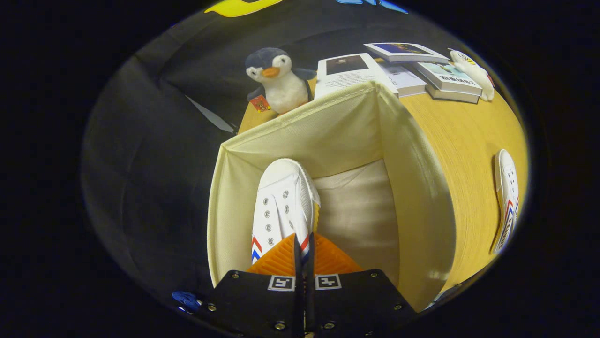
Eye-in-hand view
Seen from the camera, which is farther off, the cream fabric storage box @ x=328, y=126 or the plush penguin @ x=277, y=80? Use a full sentence.
Looking at the cream fabric storage box @ x=328, y=126 and the plush penguin @ x=277, y=80, the one further back is the plush penguin.

I want to know how far the white shoe @ x=282, y=204 is from the camera. Use a full sentence.
In camera coordinates, the white shoe @ x=282, y=204 has a depth of 15.1cm.

How far is point x=295, y=126 from me, looking through this camera? Use a full sentence.
The distance between the camera and point x=295, y=126 comes out to 15.1cm.

